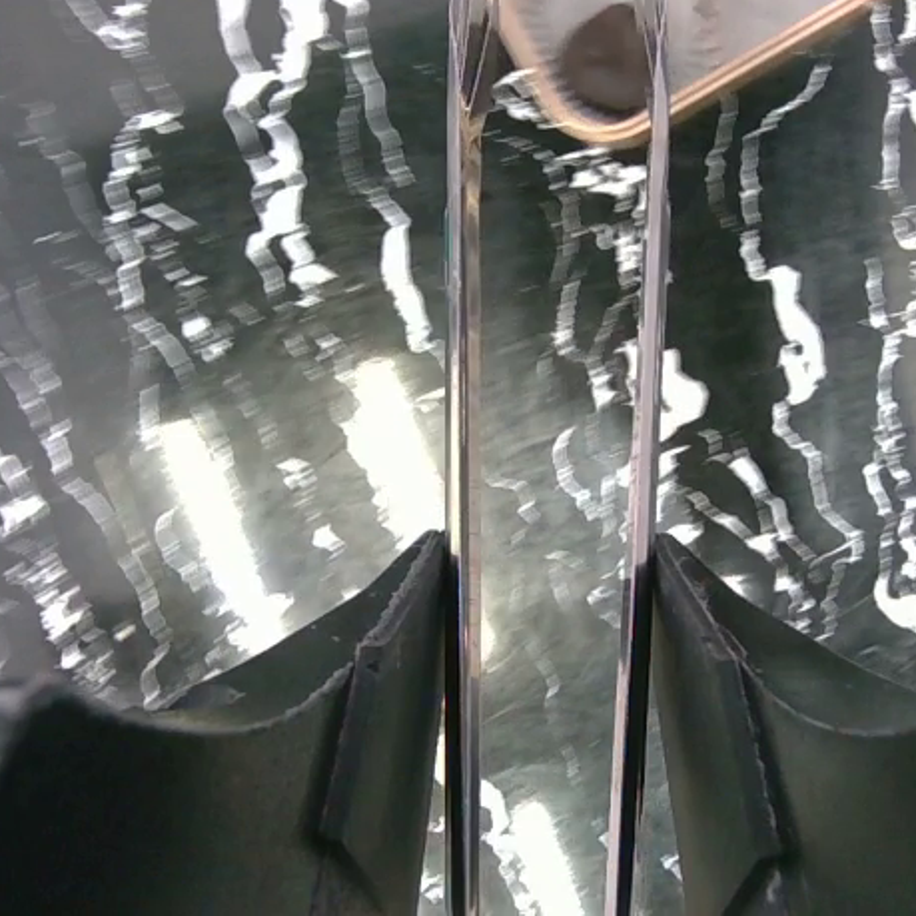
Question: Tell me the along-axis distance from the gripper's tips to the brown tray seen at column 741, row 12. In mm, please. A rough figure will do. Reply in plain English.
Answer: In the pointing direction, the distance still to close between the jaws and the brown tray seen at column 741, row 12 is 187 millimetres.

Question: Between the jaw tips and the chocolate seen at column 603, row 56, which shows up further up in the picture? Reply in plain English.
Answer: The chocolate seen at column 603, row 56 is further up in the picture.

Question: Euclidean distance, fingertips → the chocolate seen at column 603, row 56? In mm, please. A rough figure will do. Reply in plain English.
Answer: From the end effector fingertips to the chocolate seen at column 603, row 56 it is 188 millimetres.

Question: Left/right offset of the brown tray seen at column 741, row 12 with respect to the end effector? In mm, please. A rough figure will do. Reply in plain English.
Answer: The off-center distance of the brown tray seen at column 741, row 12 from the gripper centerline is 62 millimetres to the right.

